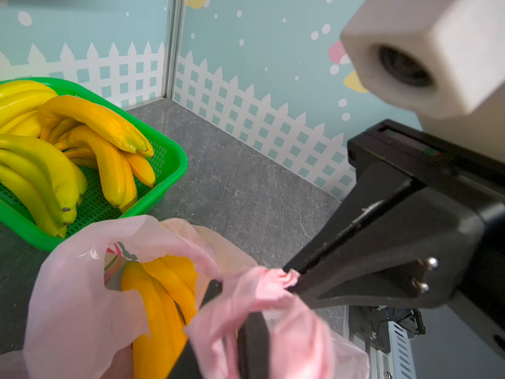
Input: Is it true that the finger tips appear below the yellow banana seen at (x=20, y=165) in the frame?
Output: Yes.
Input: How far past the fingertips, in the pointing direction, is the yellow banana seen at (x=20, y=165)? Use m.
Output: 0.236 metres.
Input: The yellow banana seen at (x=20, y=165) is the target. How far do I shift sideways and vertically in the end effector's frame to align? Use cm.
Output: 31.5 centimetres to the left, 3.3 centimetres down.
